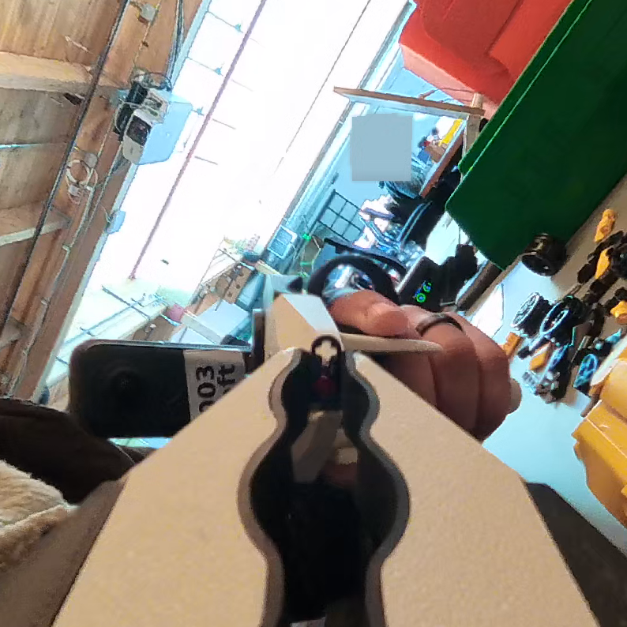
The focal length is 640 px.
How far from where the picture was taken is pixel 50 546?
8.1cm

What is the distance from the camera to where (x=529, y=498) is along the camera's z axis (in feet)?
0.288

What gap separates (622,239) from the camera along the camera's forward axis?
410mm

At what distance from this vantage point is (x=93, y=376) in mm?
284

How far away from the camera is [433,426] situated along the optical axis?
106 millimetres

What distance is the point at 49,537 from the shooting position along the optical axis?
0.083m

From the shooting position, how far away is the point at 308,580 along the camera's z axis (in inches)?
15.22

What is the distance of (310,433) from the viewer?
0.167m

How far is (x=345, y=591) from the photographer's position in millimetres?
384
